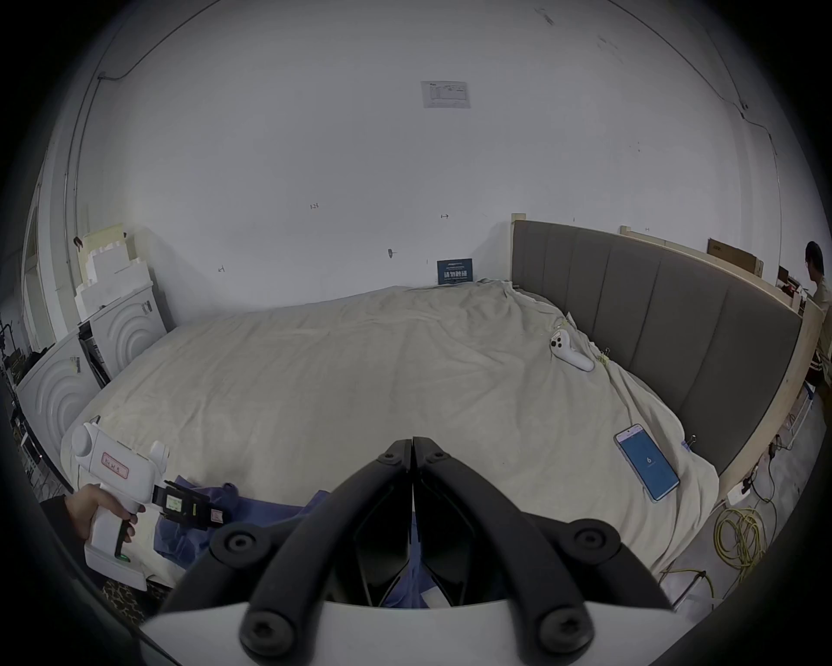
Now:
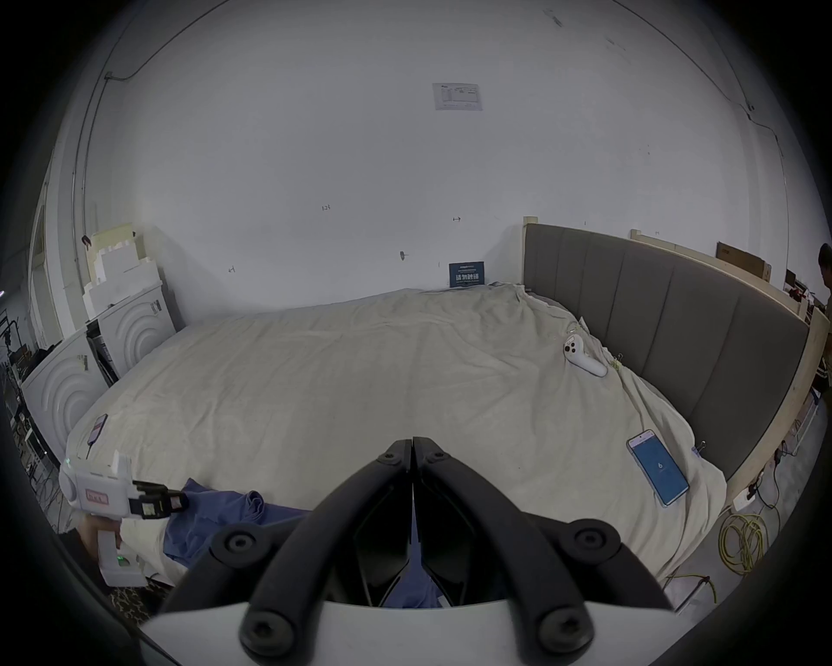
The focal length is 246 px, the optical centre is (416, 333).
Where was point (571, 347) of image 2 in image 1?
[557, 342]
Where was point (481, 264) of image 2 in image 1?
[469, 261]
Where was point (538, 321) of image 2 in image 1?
[525, 316]
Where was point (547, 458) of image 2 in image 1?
[532, 453]
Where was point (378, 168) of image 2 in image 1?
[366, 166]
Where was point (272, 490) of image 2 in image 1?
[256, 486]
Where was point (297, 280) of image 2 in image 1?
[286, 279]
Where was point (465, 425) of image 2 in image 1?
[449, 420]
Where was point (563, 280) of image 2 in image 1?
[550, 276]
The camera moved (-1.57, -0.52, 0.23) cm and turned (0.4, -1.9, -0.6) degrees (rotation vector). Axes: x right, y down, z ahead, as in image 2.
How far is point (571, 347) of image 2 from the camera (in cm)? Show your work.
In image 1: (557, 342)
Lens distortion: too large to triangulate
Estimated depth: about 52.8 cm
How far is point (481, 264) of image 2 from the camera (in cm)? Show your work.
In image 1: (469, 261)
Lens distortion: small
Corrected for the turn = (469, 261) rotated by (-0.4, 1.9, 0.6) degrees = (478, 263)
Disparity in x = 478 - 481 = -3 px, too small to triangulate
Estimated depth: about 117.0 cm
